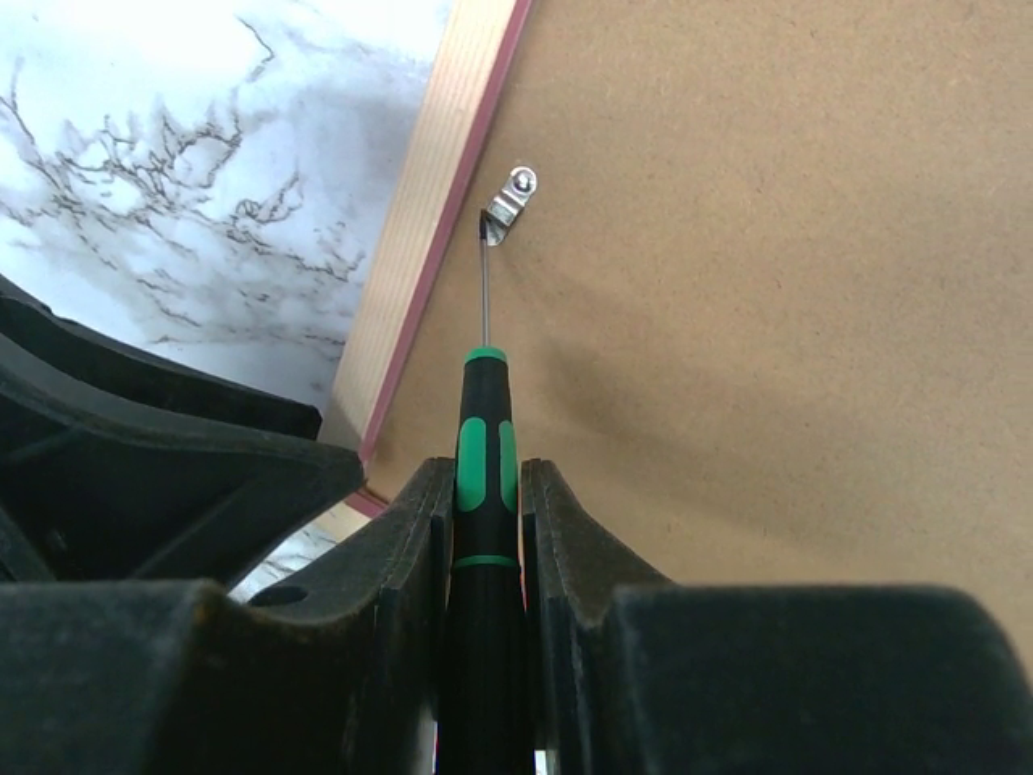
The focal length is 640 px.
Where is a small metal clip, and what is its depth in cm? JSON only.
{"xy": [507, 205], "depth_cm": 17.2}
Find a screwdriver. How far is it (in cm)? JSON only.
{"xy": [481, 687], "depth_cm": 9.1}
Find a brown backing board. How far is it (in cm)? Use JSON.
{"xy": [762, 297], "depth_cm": 16.0}
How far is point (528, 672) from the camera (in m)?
0.093
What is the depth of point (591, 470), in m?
0.188
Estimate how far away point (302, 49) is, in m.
0.187
